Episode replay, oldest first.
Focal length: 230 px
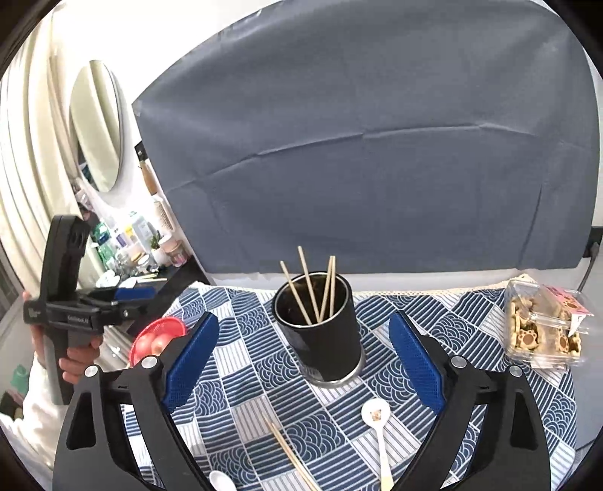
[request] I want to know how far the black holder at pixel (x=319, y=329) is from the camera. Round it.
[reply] approximately 26cm
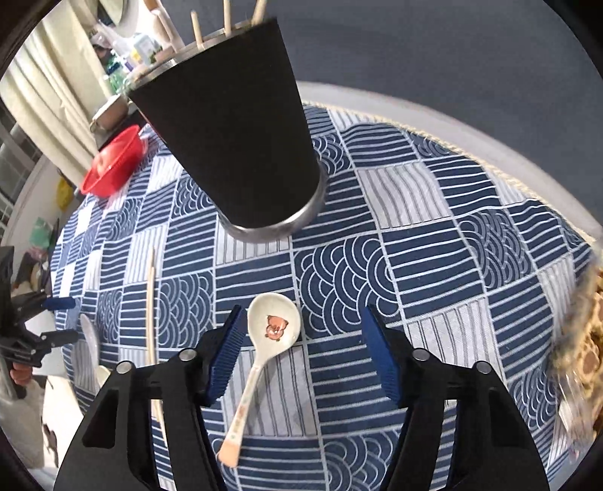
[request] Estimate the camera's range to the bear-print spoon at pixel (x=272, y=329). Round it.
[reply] approximately 17cm
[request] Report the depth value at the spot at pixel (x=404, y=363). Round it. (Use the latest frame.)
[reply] approximately 7cm
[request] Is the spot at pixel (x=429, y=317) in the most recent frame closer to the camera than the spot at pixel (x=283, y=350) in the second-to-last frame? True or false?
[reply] true
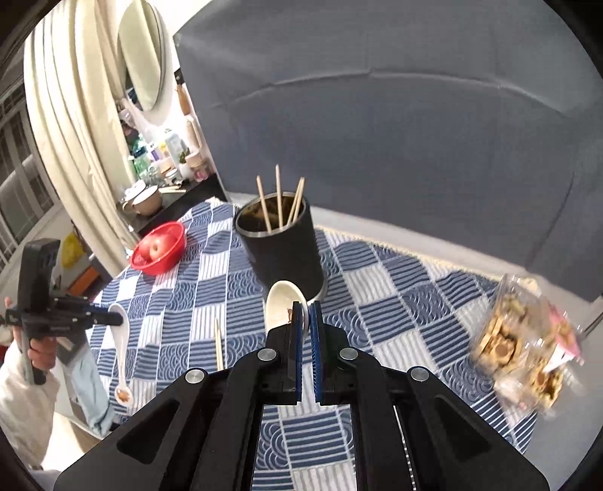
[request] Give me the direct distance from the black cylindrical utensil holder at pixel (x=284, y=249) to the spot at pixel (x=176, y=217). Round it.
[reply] approximately 58cm
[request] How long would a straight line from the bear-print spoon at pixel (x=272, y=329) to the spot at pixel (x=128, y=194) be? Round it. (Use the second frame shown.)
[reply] approximately 35cm
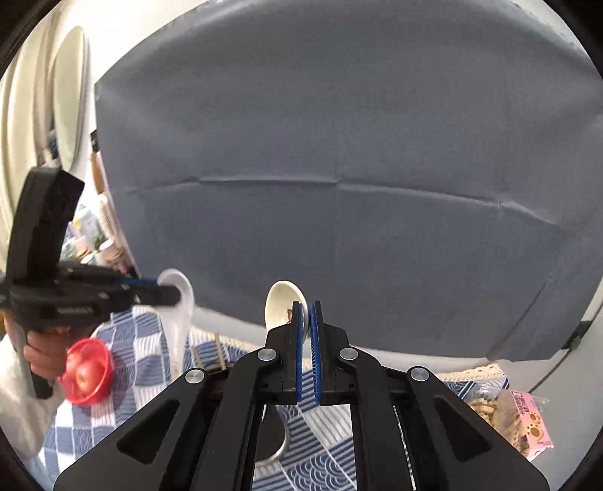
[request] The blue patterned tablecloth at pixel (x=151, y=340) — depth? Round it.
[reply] approximately 42cm
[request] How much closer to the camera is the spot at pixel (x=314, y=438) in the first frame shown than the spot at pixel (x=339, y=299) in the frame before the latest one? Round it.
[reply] 11cm
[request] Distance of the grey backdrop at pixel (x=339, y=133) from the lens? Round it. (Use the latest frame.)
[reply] approximately 23cm
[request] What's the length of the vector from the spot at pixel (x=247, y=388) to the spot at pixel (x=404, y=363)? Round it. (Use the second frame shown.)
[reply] approximately 13cm
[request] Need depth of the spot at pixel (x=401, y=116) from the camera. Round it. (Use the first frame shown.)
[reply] approximately 30cm
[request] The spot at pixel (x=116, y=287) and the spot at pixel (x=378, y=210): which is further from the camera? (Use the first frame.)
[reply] the spot at pixel (x=378, y=210)
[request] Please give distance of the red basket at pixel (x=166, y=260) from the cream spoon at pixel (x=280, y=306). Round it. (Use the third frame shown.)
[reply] approximately 46cm
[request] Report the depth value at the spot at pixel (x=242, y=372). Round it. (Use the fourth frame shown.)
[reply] approximately 7cm
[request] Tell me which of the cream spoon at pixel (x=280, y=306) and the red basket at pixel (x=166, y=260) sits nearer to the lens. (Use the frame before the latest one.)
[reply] the cream spoon
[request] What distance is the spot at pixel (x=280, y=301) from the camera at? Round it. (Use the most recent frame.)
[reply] approximately 14cm
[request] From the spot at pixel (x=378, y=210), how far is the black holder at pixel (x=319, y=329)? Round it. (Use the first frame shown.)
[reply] approximately 27cm
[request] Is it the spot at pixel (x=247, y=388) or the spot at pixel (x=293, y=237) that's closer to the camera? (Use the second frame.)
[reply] the spot at pixel (x=247, y=388)
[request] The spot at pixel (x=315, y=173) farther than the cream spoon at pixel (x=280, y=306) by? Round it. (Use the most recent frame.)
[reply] approximately 12cm
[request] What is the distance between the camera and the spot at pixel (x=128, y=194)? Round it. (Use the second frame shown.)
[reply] approximately 31cm
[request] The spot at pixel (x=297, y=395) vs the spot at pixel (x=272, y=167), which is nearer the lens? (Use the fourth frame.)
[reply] the spot at pixel (x=297, y=395)
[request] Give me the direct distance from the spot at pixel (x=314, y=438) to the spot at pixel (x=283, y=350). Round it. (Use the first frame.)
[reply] approximately 19cm
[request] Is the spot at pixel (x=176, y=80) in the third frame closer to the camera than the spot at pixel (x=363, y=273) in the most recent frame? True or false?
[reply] false
